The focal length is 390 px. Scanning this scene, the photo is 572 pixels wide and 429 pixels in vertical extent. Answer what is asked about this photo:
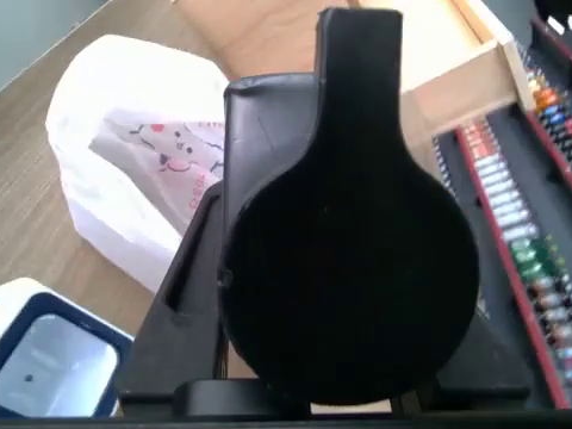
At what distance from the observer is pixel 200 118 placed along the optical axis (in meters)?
0.39

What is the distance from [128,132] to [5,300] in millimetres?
226

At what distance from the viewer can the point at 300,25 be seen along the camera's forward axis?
2.263ft

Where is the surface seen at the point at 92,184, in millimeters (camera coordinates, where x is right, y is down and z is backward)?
(-146, -23, -282)

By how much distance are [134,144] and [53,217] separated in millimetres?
122

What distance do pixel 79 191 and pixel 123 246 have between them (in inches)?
2.29

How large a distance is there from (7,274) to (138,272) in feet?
0.36

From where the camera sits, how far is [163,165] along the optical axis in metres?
0.44

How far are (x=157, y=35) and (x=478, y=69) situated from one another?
551 mm

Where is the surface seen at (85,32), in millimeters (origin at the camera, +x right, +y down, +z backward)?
(-240, -217, -445)

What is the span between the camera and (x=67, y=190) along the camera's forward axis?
0.31m

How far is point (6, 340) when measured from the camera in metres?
0.23

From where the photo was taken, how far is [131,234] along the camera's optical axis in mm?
289

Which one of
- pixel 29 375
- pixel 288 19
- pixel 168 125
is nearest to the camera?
pixel 29 375

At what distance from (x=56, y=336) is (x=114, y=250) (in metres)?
0.10

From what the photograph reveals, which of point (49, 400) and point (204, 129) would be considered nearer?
point (49, 400)

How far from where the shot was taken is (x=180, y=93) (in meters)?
0.36

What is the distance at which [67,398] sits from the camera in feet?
0.81

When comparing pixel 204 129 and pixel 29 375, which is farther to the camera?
pixel 204 129

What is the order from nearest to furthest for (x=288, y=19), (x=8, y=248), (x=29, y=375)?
(x=29, y=375)
(x=8, y=248)
(x=288, y=19)

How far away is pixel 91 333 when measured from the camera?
0.901 ft

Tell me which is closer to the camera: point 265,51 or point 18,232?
point 18,232

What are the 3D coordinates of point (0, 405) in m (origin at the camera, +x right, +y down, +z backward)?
(-0.168, 0.113, -0.216)
